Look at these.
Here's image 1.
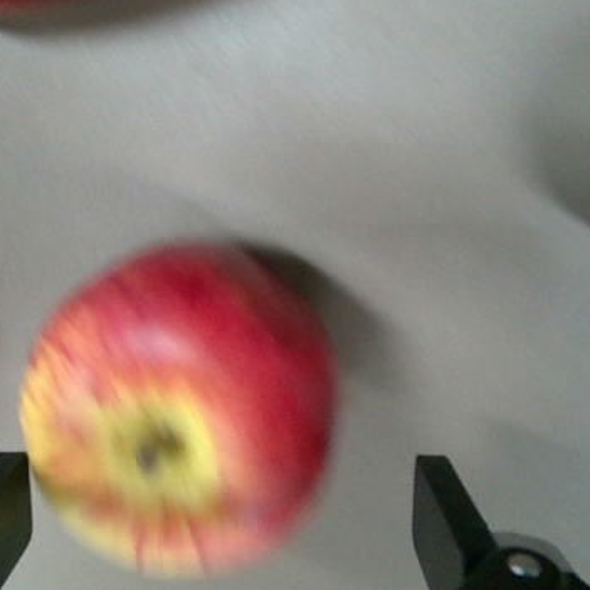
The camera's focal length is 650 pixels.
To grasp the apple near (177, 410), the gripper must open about 68 millimetres.
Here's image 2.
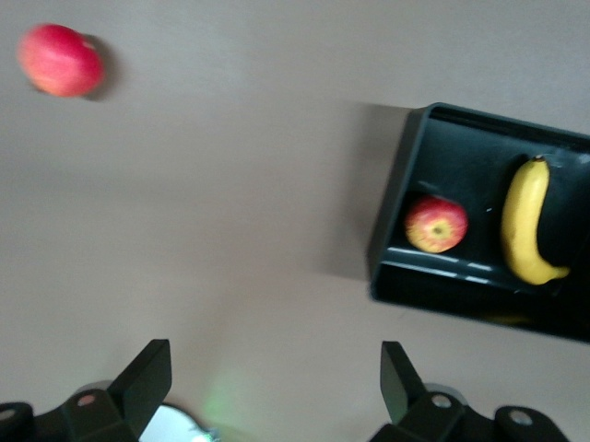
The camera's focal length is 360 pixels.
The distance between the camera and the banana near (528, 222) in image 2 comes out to 462 millimetres.
